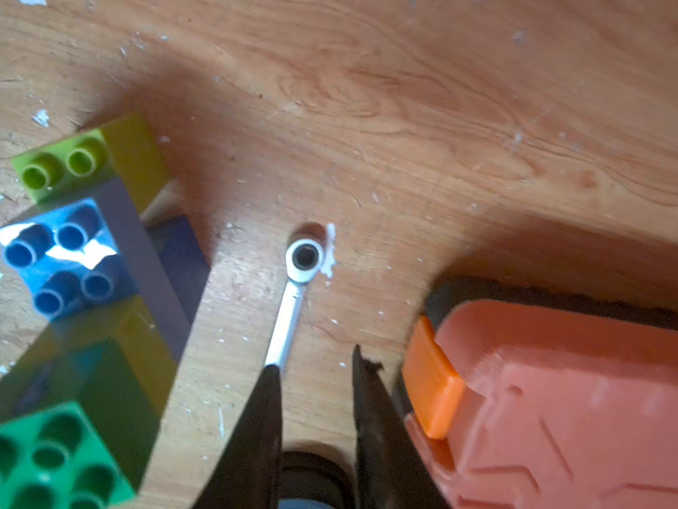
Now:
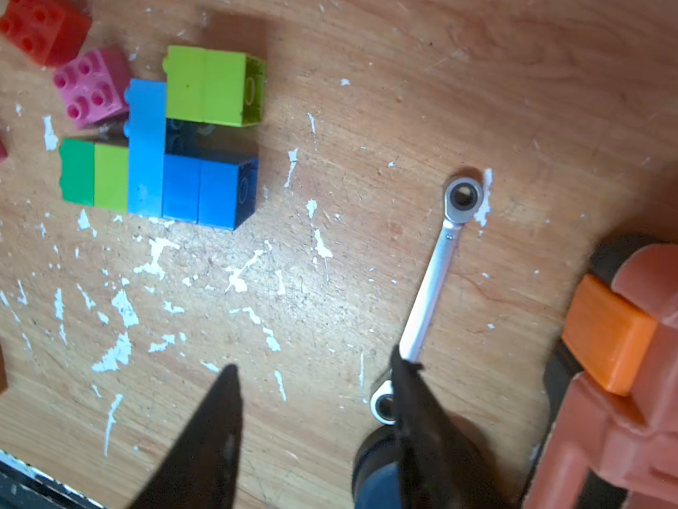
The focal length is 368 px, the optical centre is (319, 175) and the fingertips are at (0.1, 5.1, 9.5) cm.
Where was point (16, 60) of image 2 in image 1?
out of view
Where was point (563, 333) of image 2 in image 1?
[403, 367]
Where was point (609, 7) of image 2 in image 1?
[438, 60]
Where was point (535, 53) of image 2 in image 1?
[370, 106]
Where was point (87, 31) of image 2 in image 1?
out of view
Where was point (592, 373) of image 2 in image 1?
[419, 418]
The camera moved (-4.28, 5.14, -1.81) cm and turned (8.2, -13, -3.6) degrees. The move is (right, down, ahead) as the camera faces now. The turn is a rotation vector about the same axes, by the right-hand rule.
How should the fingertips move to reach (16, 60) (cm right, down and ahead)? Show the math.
In image 1: out of view, so can't triangulate
Depth ≈ 22.0 cm
Right of the camera ≈ -18.2 cm
Down from the camera ≈ -6.4 cm
From the fingertips = (right, down, depth) − fingertips = (-18.2, -6.4, 22.0) − (0.1, 5.1, 9.5) = (-18.3, -11.5, 12.5) cm
Is that point where the fingertips would close? no
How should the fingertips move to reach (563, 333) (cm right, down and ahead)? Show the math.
In image 1: (403, 367)
Lens distortion: small
Without the rotation = (403, 367) rotated by (-8.2, 13, 3.6) degrees = (494, 470)
Parallax in y = 470 − 333 = 137 px
Pixels from centre = 470 − 175 = 295 px
Depth = (focal length × move down − pixels from centre × move ahead) ÷ parallax = (368 × 5.14 − 295 × (-1.81)) ÷ 137 = (1891.52 − (-533.95)) ÷ 137 = 2425.47 ÷ 137 = 17.7 cm
Right of the camera ≈ 11.8 cm
Down from the camera ≈ 7.1 cm
From the fingertips = (right, down, depth) − fingertips = (11.8, 7.1, 17.7) − (0.1, 5.1, 9.5) = (11.7, 2.0, 8.2) cm
Is that point where the fingertips would close? no
